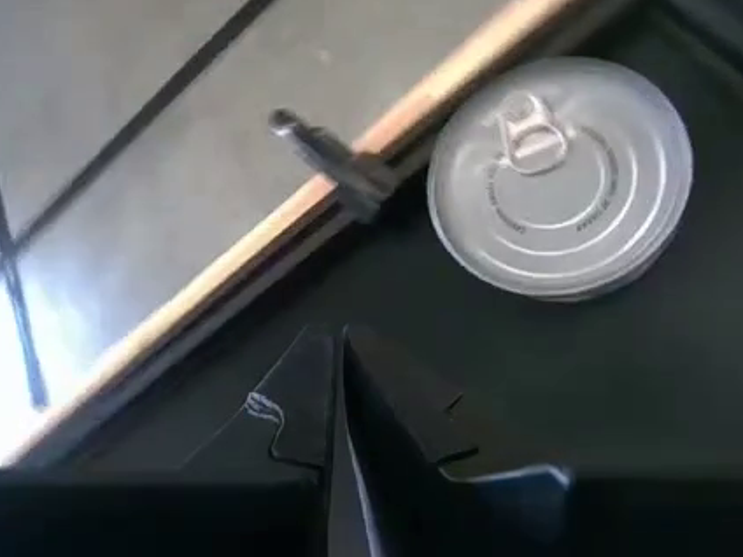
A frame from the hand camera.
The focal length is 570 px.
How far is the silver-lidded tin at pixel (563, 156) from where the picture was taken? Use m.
I'd estimate 0.200m.
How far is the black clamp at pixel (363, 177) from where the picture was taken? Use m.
I'd estimate 0.250m.
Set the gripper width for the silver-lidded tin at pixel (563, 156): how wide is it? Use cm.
Just about 8.6cm.
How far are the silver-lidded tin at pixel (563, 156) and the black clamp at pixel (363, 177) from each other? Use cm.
Estimated: 8.2cm.
